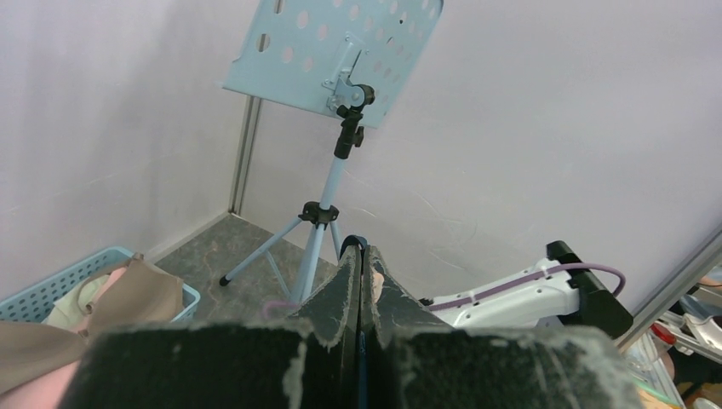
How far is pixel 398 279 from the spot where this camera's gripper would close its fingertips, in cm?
86.2

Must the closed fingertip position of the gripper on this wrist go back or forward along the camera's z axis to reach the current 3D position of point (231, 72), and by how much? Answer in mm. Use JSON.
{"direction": "forward", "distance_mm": 234}

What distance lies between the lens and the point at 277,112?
91.3cm

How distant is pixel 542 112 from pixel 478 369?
79.5 cm

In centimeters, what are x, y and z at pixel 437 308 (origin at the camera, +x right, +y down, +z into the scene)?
(9.1, 13.3, 47.4)

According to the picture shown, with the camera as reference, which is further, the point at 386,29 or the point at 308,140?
the point at 308,140

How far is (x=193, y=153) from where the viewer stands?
0.807 metres

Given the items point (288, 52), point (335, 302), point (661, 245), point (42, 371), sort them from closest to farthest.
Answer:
point (335, 302), point (288, 52), point (42, 371), point (661, 245)

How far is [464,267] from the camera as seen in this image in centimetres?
91.2

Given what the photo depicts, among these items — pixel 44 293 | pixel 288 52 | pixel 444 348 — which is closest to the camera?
pixel 444 348

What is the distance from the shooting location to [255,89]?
426mm

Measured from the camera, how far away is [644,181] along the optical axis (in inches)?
28.16

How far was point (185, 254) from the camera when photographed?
2.771ft

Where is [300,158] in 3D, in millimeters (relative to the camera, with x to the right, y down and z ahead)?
(-168, -119, 940)

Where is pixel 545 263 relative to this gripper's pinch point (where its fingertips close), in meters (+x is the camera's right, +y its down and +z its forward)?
(0.232, 0.056, 0.324)

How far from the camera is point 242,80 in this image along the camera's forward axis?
0.402 meters

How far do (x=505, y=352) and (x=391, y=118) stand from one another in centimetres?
81.7

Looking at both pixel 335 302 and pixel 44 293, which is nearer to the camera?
pixel 335 302

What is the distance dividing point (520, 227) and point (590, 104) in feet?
0.948

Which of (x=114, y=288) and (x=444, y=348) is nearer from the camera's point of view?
(x=444, y=348)

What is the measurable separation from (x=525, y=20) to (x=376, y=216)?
1.716ft

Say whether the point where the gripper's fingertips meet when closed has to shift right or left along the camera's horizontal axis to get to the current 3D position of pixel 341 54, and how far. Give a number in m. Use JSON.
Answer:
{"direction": "left", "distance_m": 0.033}

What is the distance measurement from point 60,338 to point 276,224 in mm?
553

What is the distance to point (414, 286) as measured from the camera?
983mm

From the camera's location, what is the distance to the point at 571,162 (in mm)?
743

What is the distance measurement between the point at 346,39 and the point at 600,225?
25.55 inches

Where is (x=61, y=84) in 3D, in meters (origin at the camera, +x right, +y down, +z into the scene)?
(-0.409, -0.162, 0.489)
